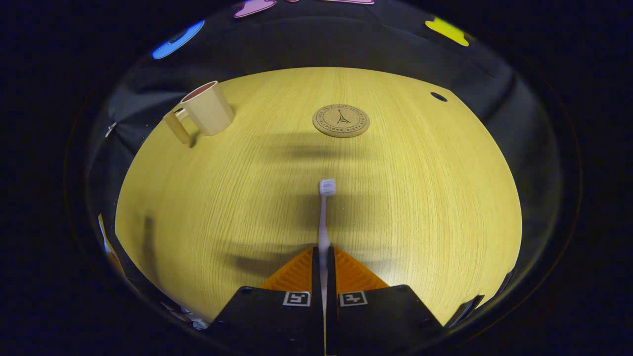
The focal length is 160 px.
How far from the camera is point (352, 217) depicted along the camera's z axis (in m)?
0.164

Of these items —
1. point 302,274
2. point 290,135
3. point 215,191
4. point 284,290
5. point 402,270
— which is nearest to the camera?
point 284,290

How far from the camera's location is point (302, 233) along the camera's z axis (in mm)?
159

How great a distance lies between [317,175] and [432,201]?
15.5cm

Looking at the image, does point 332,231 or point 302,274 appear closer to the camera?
point 302,274

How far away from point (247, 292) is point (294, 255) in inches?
3.50

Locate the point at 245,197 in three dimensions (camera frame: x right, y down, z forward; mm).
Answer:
(-89, 20, 182)

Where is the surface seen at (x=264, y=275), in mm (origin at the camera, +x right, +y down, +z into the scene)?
(-56, 113, 137)

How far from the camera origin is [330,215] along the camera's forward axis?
16.7cm

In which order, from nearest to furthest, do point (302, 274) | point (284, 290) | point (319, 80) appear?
point (284, 290)
point (302, 274)
point (319, 80)

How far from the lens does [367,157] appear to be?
0.657 ft

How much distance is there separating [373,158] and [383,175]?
0.030m

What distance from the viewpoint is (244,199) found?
0.181 m

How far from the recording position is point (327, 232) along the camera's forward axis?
15.6cm

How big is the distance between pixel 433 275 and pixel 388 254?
3.05 inches

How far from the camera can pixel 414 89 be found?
30.6cm

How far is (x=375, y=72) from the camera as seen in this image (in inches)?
13.86

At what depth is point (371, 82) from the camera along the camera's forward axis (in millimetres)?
311

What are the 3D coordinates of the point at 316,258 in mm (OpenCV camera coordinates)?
(0, 72, 120)

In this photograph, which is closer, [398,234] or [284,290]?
[284,290]

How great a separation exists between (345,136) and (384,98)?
0.171 meters

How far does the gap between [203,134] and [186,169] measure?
88 mm

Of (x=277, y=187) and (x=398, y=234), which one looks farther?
(x=277, y=187)
